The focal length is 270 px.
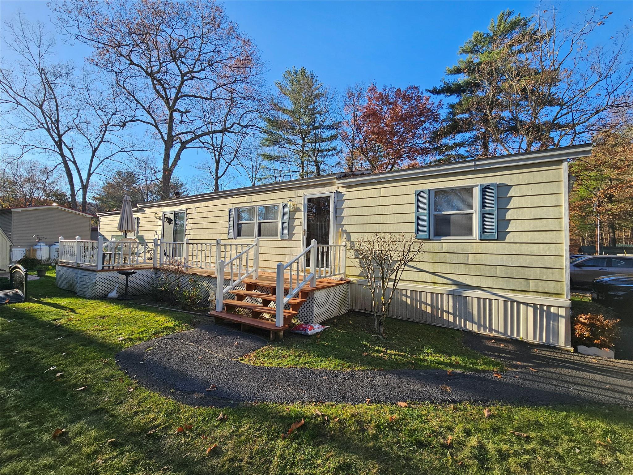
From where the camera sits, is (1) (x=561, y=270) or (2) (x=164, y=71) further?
(2) (x=164, y=71)

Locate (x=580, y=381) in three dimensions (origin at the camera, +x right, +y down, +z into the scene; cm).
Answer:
(328, 179, 335)

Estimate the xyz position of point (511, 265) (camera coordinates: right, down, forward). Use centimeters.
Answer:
(347, 49, 482)

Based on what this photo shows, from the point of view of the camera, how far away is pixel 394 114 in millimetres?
16719

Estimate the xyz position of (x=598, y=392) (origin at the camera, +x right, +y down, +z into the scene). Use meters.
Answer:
(3.23, 1.77, 3.09)

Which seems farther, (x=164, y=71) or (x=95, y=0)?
(x=164, y=71)

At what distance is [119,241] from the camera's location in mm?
8102

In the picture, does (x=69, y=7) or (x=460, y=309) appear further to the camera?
(x=69, y=7)

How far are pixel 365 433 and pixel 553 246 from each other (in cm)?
441

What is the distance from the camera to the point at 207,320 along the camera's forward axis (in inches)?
216

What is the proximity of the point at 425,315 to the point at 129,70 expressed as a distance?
2146 centimetres

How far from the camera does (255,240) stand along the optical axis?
22.4 ft

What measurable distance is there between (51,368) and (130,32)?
1927 cm

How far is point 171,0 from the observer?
1495 cm

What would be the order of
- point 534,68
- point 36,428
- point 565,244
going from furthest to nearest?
point 534,68
point 565,244
point 36,428

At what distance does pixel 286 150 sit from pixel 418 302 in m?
15.9

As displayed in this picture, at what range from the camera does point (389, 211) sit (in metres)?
6.05

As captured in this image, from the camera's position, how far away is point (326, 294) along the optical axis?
18.9ft

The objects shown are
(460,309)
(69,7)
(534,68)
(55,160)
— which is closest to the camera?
(460,309)

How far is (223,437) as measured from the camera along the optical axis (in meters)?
2.19

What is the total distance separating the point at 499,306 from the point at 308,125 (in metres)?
16.4

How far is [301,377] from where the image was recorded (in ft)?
10.7

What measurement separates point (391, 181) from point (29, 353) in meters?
6.76
